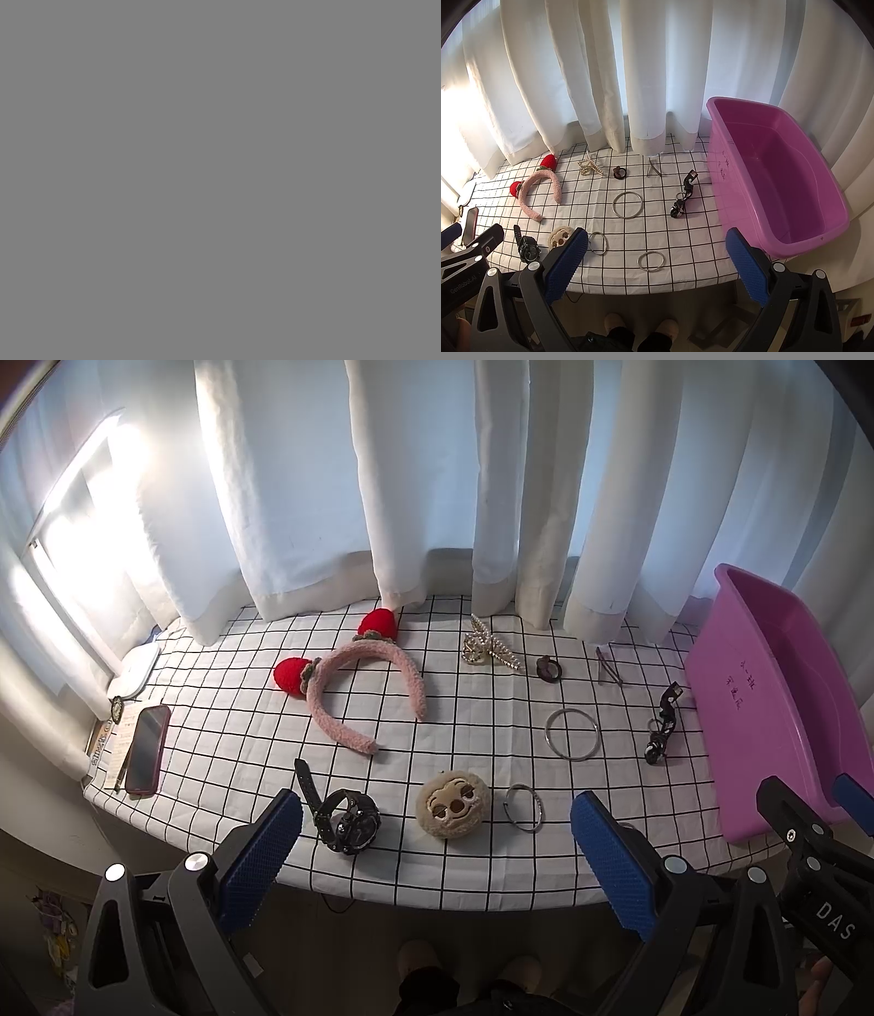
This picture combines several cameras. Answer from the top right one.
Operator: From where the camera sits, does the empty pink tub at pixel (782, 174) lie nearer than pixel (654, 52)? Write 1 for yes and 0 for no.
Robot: 0
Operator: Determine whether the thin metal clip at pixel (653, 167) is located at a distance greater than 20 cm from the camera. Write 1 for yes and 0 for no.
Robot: 1
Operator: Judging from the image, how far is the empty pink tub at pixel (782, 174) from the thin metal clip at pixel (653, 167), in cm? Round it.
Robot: Approximately 37 cm.
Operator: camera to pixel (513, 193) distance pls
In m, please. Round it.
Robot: Approximately 0.39 m.
